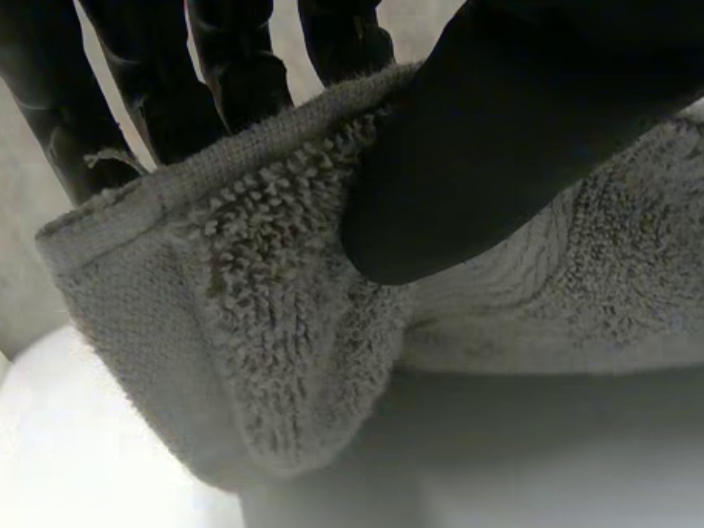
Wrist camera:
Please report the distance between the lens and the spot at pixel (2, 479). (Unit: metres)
0.448 metres

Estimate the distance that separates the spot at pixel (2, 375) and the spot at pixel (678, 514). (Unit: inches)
25.7 inches

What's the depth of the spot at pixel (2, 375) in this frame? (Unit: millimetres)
640 millimetres

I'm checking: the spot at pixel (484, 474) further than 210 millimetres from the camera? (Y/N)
Y

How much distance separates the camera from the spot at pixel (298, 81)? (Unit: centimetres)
70.1 centimetres

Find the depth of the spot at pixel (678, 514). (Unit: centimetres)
23.3 centimetres

